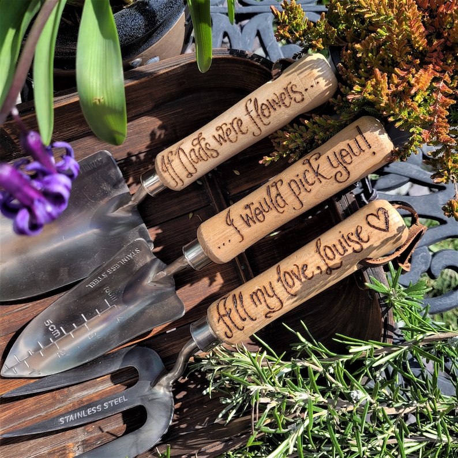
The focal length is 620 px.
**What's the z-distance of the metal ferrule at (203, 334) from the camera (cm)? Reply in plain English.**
Roughly 43.3 cm.

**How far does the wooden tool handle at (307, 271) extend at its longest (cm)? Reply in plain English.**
Maybe 14.9 cm.

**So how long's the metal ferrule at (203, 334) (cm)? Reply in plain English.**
Roughly 2.2 cm at its longest.

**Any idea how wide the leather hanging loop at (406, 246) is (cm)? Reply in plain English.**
4.3 cm or so.

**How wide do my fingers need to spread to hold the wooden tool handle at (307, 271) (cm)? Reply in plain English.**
About 3.2 cm, judging by the image.

